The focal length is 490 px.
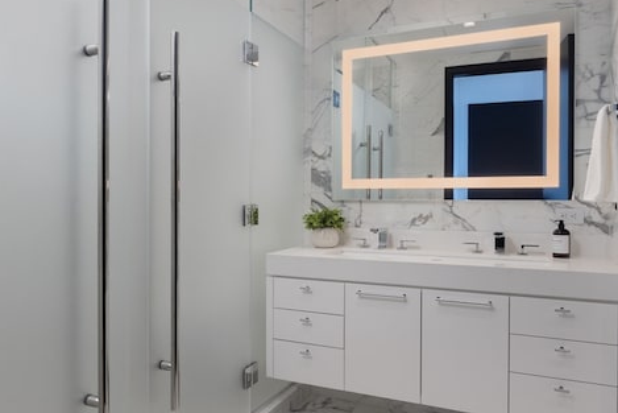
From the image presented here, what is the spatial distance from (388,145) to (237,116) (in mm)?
834

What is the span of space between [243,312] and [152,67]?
1.11m

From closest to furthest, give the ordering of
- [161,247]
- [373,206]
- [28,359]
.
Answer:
[28,359] < [161,247] < [373,206]

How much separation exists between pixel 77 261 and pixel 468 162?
5.82 feet

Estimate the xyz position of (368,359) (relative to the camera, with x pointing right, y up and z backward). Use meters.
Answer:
(0.24, -0.63, -2.02)

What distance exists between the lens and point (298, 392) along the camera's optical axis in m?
2.63

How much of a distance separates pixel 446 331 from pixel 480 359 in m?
0.15

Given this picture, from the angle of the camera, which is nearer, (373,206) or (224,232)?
(224,232)

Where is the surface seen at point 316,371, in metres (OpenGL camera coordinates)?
(0.03, -0.71, -2.11)

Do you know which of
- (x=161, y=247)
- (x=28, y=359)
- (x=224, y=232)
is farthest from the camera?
(x=224, y=232)

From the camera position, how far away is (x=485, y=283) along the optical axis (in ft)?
6.01

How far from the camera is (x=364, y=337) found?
79.7 inches

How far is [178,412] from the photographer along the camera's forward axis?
5.73ft

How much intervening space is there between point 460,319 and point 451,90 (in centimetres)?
113

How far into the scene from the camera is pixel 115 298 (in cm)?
147

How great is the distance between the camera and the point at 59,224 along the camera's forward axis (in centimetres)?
129

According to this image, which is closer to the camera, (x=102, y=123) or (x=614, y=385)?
(x=102, y=123)

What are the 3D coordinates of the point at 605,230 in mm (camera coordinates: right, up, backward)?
(1245, -100, -2106)

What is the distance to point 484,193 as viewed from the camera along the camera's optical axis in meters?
2.34

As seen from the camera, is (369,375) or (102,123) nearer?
(102,123)

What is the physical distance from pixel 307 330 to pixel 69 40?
56.6 inches

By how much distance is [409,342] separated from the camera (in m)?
1.95

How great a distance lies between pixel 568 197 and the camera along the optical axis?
2.17 metres
